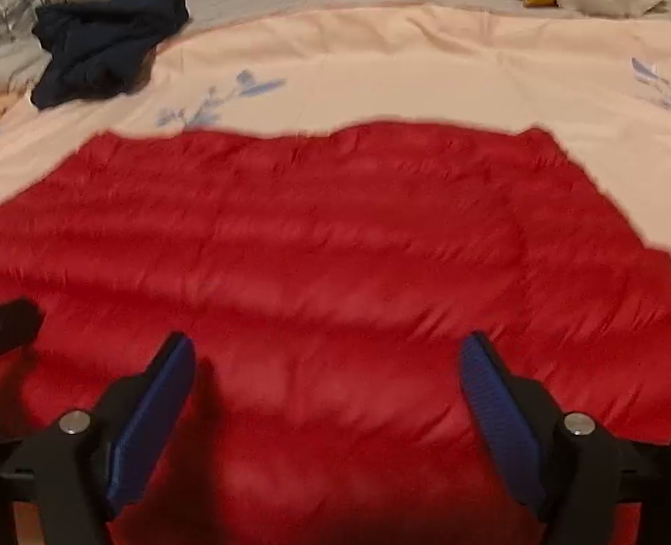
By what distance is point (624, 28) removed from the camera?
462 millimetres

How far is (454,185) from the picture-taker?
184mm

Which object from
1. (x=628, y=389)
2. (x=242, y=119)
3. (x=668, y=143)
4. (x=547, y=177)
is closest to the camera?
(x=628, y=389)

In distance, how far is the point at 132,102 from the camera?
568mm

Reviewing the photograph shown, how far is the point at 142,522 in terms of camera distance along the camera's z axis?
4.38 inches

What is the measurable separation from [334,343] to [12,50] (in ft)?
3.471

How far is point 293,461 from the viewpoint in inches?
4.64

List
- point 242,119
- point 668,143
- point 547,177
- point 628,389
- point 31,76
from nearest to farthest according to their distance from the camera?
point 628,389, point 547,177, point 668,143, point 242,119, point 31,76

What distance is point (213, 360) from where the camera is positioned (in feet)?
0.440

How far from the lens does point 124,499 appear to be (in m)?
0.066

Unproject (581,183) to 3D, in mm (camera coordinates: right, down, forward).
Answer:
(135, -45, 206)

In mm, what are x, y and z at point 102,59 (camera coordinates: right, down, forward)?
(-371, -328, 550)

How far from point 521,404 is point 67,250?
0.632ft

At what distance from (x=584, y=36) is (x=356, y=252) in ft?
1.888

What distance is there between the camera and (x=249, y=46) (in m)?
0.577

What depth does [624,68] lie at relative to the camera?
452 millimetres

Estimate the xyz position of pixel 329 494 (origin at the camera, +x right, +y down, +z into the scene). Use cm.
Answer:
(-0.1, 6.3, 11.1)

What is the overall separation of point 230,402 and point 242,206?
0.083 m

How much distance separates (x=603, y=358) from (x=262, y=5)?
0.801 meters

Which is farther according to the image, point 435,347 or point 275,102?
point 275,102

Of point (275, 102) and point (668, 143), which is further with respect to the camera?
point (275, 102)

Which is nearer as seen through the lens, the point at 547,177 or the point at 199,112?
the point at 547,177

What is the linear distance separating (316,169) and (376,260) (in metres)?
0.076
